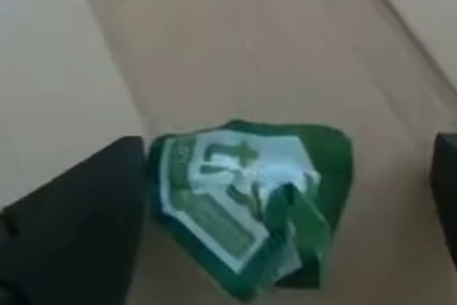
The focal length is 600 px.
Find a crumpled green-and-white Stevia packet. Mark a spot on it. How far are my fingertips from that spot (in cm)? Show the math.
Where the fingertips would meet: pixel (304, 170), depth ≈ 10.9 cm
Crumpled green-and-white Stevia packet: pixel (250, 203), depth ≈ 8.9 cm
Ahead = object depth − fingertip depth = 8.9 − 10.9 = -2.0 cm
Right of the fingertips ≈ -1.0 cm
Down from the fingertips ≈ 0.2 cm
Distance = √(ahead² + right² + down²) = √((-2.0)² + (-1.0)² + 0.2²) = 2.2 cm
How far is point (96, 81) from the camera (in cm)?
11.8
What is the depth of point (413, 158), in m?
0.112
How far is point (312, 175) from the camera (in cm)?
9.1
